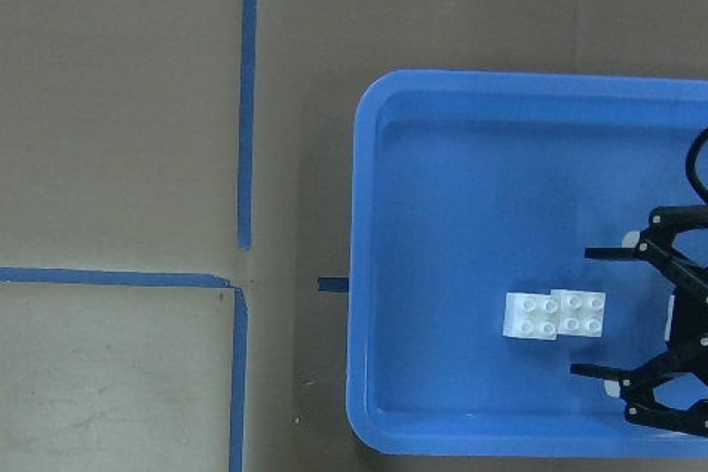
1. Planning a pinch grasp on the white block at (x=530, y=313): how wide is it?
1.4 in
2. i need the depth for the tray at (x=490, y=174)
19.8 in
